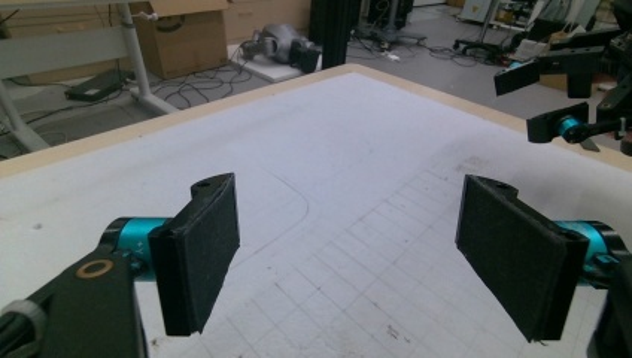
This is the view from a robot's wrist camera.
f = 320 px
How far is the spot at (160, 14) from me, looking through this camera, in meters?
1.916 m

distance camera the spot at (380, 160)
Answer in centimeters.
37.1 cm

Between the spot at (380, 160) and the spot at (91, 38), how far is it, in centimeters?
175.6 cm

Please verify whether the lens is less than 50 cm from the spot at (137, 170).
yes

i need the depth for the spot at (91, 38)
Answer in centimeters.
153.2 cm

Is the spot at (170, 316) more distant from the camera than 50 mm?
yes

